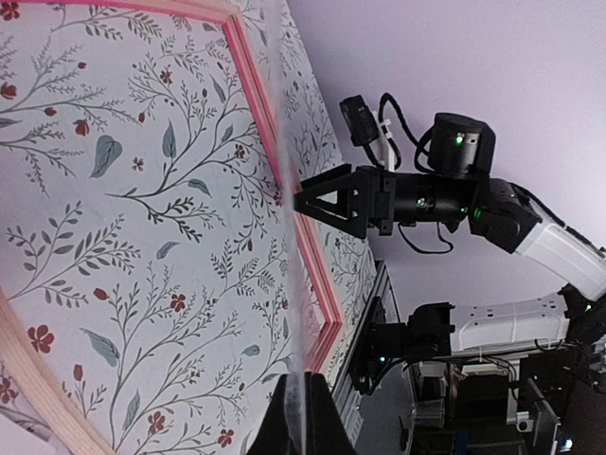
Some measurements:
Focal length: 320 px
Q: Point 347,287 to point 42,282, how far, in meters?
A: Approximately 0.429 m.
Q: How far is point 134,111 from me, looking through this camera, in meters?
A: Estimated at 0.206 m.
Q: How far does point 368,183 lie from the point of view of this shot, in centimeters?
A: Looks like 29.4 cm.
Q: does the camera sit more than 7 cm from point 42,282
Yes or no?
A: yes
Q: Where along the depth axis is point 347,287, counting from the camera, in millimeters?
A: The depth is 498 mm.
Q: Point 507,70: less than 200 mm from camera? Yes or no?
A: no
